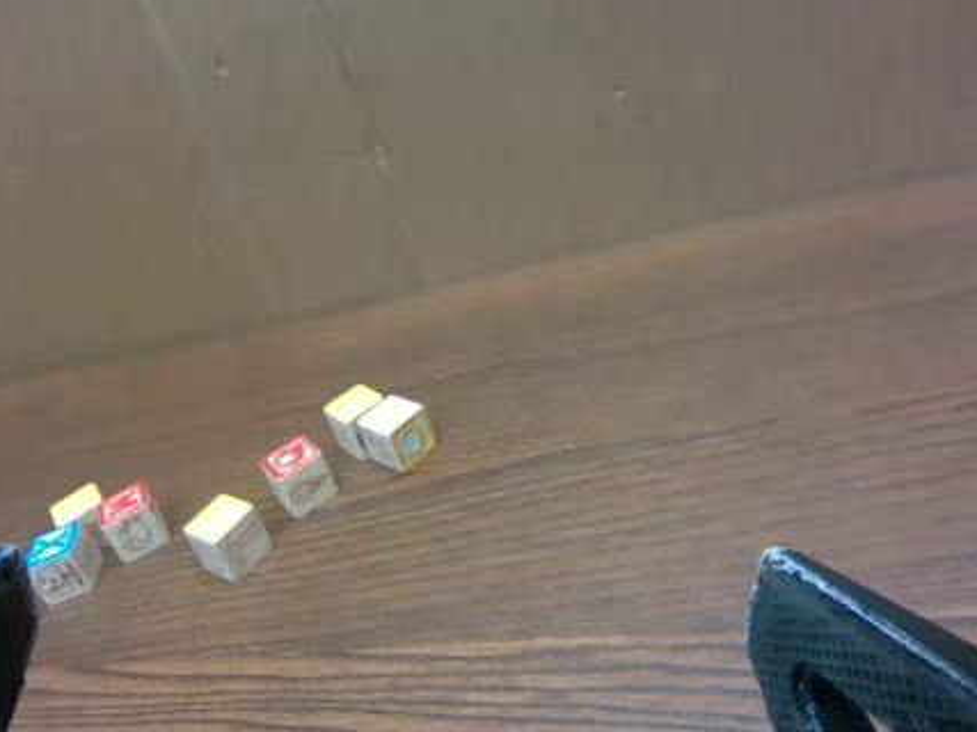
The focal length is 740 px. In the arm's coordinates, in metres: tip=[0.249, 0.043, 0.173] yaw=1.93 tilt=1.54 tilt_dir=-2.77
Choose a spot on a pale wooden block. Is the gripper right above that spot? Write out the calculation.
Pale wooden block: pixel (227, 536)
Spot straight below the gripper: below the image
Error right in the image ≈ -0.146 m
Error up in the image ≈ 0.227 m
Image right, in the arm's axes = (cos(yaw), sin(yaw)) = (cos(1.93), sin(1.93)) = (-0.352, 0.936)
Image up, in the arm's axes = (-sin(yaw), cos(yaw)) = (-0.936, -0.352)
Move = error right · image right + error up · image up = -0.146 · (-0.352, 0.936) + 0.227 · (-0.936, -0.352) = (-0.161, -0.217) m
New position = tip + move = (0.249, 0.043) + (-0.161, -0.217) = (0.088, -0.174) m
Distance to move = √((-0.161)² + (-0.217)²) = 0.270 m
Lined up (within 0.02 m)? 0.270 ≥ 0.02, so no
